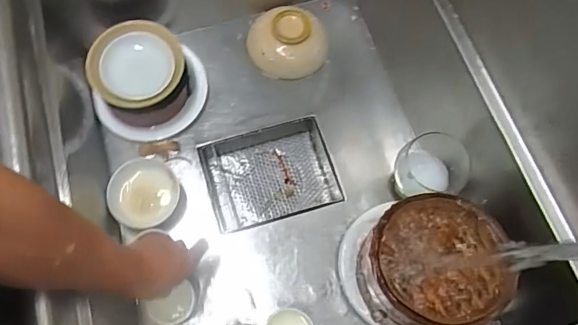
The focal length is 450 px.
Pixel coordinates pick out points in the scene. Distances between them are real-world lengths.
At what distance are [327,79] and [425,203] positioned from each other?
0.300 meters

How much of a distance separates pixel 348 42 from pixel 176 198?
410 mm

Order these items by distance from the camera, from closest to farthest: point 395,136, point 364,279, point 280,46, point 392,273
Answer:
point 392,273, point 364,279, point 280,46, point 395,136

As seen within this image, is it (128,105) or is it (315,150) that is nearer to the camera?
(128,105)

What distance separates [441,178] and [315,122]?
0.743 ft

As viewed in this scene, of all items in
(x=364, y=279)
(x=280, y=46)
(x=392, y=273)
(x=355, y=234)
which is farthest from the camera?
(x=280, y=46)

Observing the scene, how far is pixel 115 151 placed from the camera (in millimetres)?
719

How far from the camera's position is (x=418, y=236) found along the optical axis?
563 millimetres

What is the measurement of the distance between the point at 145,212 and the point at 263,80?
31.0cm

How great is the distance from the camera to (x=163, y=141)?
73.5 cm

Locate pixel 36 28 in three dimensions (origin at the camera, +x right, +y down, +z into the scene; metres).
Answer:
(-0.340, -0.182, 0.579)

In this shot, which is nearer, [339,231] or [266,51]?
[339,231]

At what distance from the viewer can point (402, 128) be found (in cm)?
83.4

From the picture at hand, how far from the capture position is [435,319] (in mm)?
536

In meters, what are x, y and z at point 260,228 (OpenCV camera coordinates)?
(-0.045, 0.102, 0.705)

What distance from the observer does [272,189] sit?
0.790m

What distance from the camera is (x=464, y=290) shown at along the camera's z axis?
553 mm

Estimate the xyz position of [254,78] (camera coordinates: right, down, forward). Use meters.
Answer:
(-0.062, -0.150, 0.803)

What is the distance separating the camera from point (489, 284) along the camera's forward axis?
22.16 inches

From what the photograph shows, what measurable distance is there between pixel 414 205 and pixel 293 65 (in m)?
0.332

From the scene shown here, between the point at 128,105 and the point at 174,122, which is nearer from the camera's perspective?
the point at 128,105

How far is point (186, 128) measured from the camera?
0.741 m

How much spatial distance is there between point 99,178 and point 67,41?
231 millimetres
